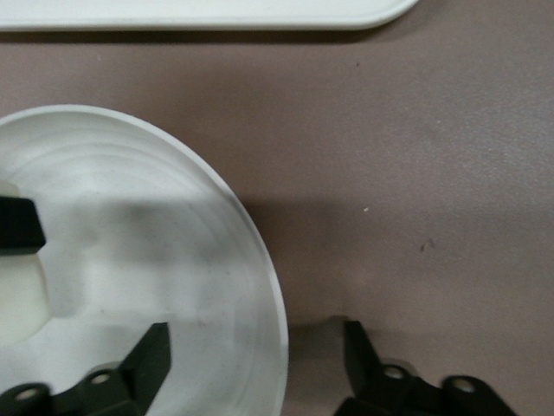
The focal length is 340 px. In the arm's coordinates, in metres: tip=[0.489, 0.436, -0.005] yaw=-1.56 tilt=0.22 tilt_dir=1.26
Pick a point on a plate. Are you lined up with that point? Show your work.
Plate: pixel (152, 243)
Going straight down, the gripper lands at: (257, 331)
Gap right in the image ≈ -0.053 m
Gap up in the image ≈ 0.043 m
Image right, in the arm's axes = (cos(yaw), sin(yaw)) = (cos(-1.56), sin(-1.56)) = (0.011, -1.000)
Image up, in the arm's axes = (-sin(yaw), cos(yaw)) = (1.000, 0.011)
Move = gap right · image right + gap up · image up = -0.053 · (0.011, -1.000) + 0.043 · (1.000, 0.011) = (0.042, 0.053) m
Target = tip + move = (0.489, 0.436) + (0.042, 0.053) = (0.531, 0.489) m
Distance to move = √(0.042² + 0.053²) = 0.068 m
Lined up (within 0.02 m)? 0.068 ≥ 0.02, so no
